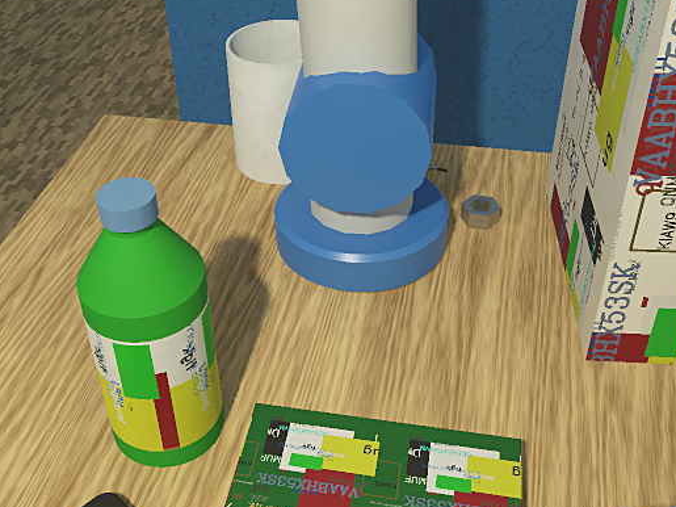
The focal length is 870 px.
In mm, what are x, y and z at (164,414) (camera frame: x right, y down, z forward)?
(-97, 90, 481)

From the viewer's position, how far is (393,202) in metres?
0.586

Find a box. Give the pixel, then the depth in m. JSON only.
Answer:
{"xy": [372, 494], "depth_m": 0.468}

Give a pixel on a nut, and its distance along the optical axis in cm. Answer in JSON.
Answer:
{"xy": [479, 212], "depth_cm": 68.1}

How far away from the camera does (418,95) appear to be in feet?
1.839

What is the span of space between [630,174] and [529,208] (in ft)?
0.723

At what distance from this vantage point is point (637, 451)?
20.58 inches

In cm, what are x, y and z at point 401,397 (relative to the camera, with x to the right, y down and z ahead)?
(3.9, 9.0, 55.3)

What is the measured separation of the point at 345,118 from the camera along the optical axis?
54.9 cm

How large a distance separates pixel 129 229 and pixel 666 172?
28.7cm

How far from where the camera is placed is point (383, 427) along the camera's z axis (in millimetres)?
503

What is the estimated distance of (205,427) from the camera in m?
0.506

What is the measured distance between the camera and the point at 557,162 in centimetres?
68.4

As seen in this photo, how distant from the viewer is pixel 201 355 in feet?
1.558
